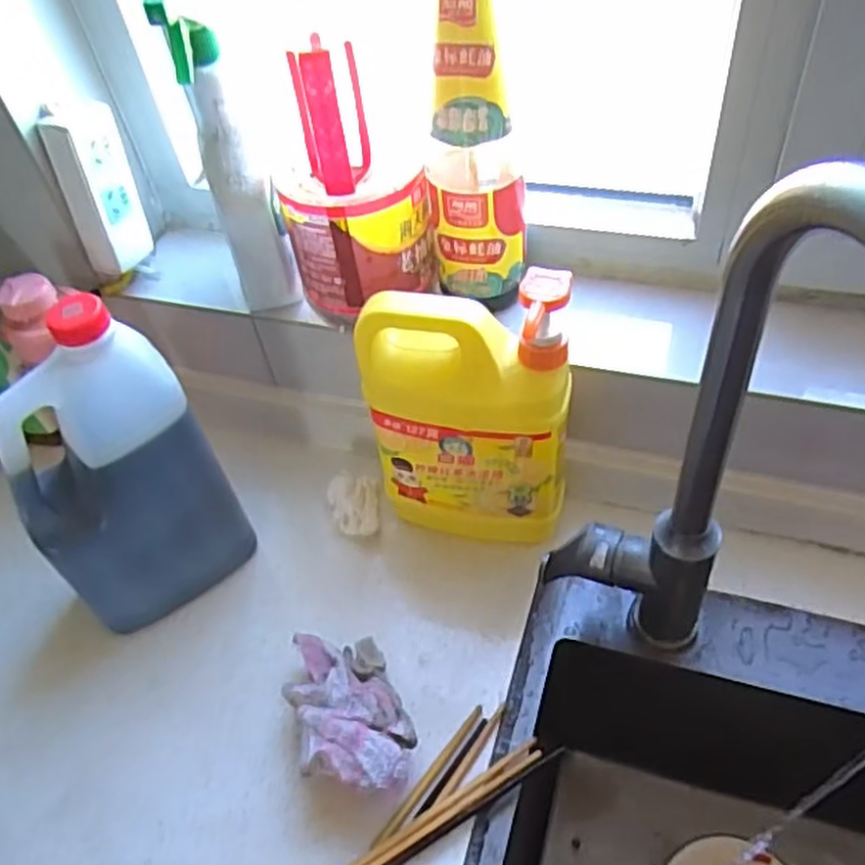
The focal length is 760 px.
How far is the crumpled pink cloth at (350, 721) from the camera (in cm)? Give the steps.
Edge pixels: (366, 637), (365, 789)
True size ≈ 10.4 cm
Apparent size = √((366 - 365)² + (789 - 637)²) = 152 px
Distance = focal length · true size / apparent size = 760 · 10.4 / 152 = 52.0 cm
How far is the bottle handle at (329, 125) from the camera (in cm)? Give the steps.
Edge pixels: (315, 33), (350, 195)
True size ≈ 10.5 cm
Apparent size = √((350 - 315)² + (195 - 33)²) = 166 px
Distance = focal length · true size / apparent size = 760 · 10.5 / 166 = 48.1 cm
